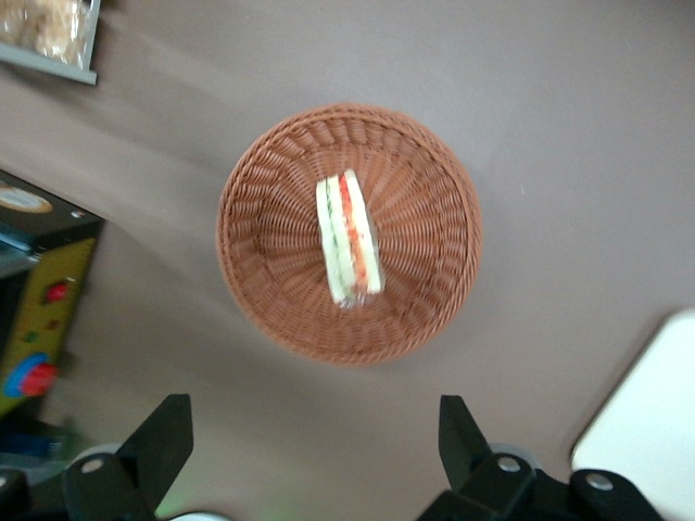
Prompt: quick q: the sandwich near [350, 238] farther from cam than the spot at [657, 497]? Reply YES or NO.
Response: NO

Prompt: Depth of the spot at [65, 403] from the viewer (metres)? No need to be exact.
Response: 0.60

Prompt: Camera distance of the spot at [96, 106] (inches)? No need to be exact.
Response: 19

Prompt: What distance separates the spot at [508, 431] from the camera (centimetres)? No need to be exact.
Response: 58

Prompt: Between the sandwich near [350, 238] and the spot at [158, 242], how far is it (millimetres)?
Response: 265

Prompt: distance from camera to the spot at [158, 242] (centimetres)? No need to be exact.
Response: 53

